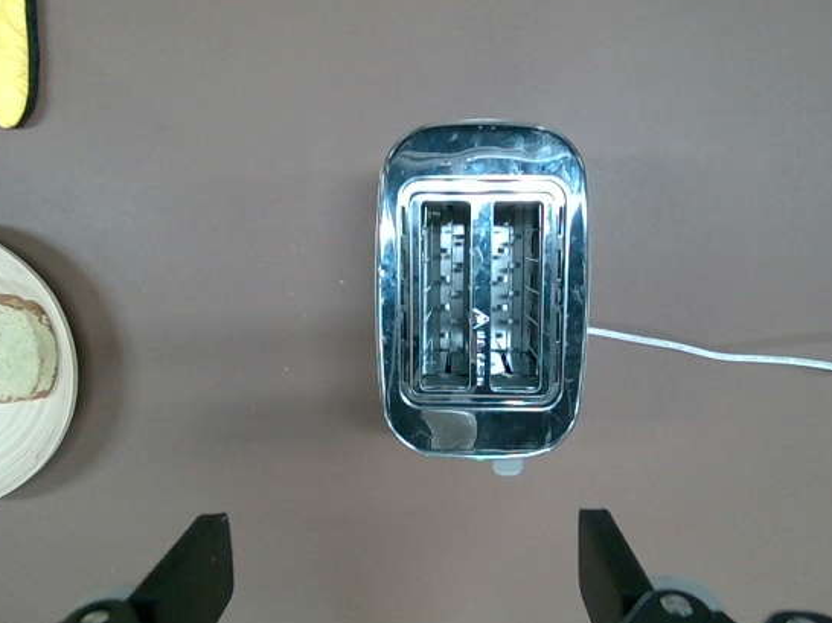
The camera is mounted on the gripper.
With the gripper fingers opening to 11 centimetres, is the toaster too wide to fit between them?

Yes.

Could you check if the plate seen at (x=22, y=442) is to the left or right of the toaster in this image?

Left.

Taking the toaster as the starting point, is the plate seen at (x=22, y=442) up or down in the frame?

Down.

